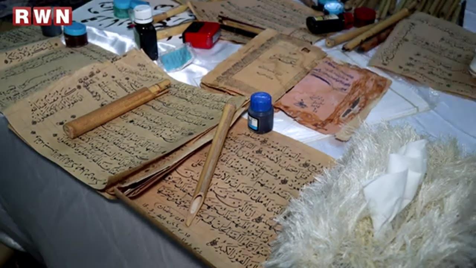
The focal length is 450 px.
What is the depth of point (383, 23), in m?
0.838
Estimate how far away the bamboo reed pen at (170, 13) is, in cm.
91.7
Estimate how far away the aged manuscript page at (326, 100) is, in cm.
68.0
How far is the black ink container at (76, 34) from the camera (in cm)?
79.6
